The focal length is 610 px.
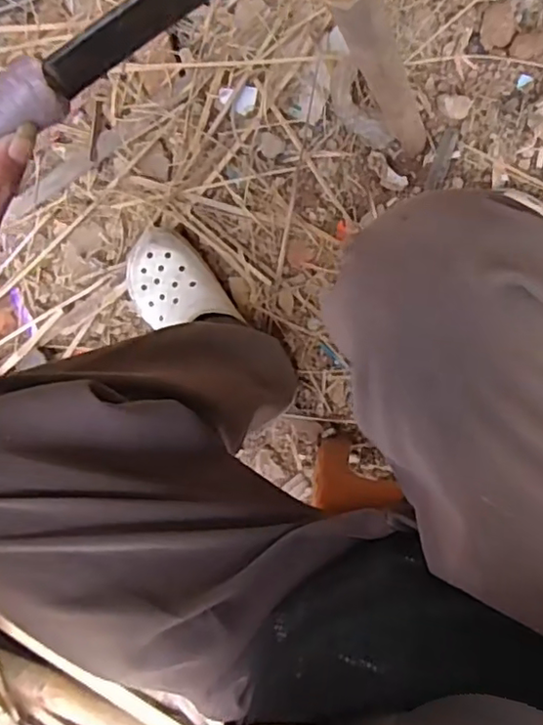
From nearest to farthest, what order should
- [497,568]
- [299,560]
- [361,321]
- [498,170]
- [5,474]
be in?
[361,321]
[497,568]
[5,474]
[299,560]
[498,170]

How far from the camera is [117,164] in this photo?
815mm

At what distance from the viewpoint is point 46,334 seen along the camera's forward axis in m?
0.849

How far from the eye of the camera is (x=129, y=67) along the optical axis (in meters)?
0.781

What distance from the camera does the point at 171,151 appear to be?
0.802 metres

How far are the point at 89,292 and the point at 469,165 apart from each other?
52.4 cm

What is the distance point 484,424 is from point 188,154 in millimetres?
644

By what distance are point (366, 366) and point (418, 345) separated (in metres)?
0.033

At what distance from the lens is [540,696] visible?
1.284ft

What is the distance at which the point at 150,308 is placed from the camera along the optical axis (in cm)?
78.0

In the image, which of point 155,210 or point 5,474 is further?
point 155,210

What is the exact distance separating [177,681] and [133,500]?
12.5 cm

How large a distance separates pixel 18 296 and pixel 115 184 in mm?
206

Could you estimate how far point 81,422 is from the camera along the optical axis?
0.451 meters

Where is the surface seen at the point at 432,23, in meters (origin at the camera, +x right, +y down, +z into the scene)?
(0.198, -0.418, 0.691)

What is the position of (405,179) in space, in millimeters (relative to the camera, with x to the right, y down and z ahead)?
(174, -238, 749)

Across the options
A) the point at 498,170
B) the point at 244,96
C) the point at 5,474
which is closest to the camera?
the point at 5,474

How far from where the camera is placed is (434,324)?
0.260 m

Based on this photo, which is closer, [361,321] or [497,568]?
[361,321]

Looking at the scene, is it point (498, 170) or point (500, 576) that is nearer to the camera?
point (500, 576)

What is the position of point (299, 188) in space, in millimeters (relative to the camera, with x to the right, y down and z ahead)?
(38, -232, 779)

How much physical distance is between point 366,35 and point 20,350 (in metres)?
0.640

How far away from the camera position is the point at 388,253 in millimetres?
271
